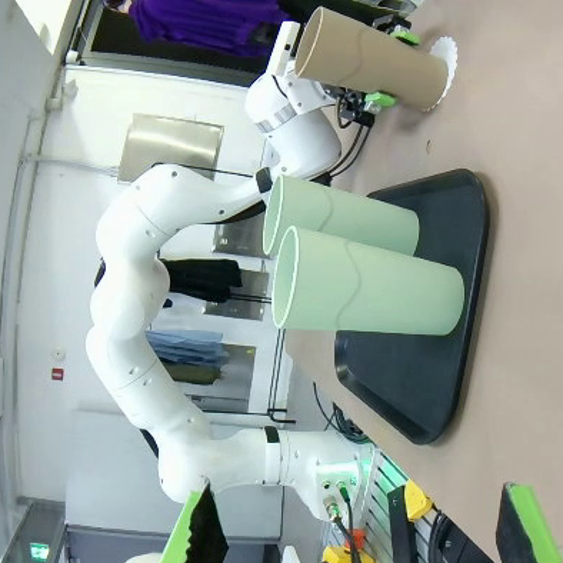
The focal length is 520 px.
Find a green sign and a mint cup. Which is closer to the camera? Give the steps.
Green sign: pixel (39, 549), depth: about 373.8 cm
Mint cup: pixel (303, 205), depth: about 49.0 cm
Compare the depths: 49.0 < 373.8
Answer: mint cup
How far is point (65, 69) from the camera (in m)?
3.627
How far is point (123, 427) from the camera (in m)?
4.183
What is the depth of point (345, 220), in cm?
51.0
